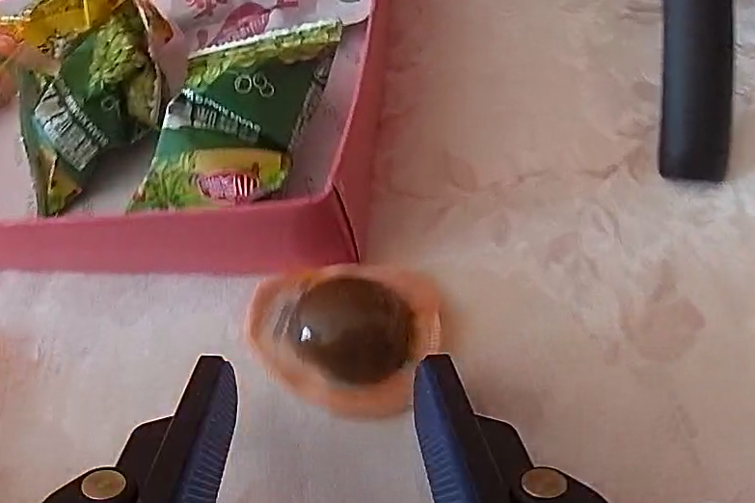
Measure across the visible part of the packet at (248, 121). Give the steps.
Physical size ~ 3.5 cm
Endpoints: (179, 93), (297, 141)
Size in the image = sqrt((297 - 179)**2 + (141 - 93)**2) = 127 px
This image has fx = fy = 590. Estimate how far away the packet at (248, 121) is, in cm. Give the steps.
Distance = focal length * physical size / size in the image = 590 * 3.5 / 127 = 16.3 cm
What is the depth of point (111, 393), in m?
0.144
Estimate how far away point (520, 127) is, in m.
0.169
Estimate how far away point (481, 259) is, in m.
0.146
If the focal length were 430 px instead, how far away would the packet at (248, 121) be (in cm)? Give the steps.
Distance = focal length * physical size / size in the image = 430 * 3.5 / 127 = 11.9 cm
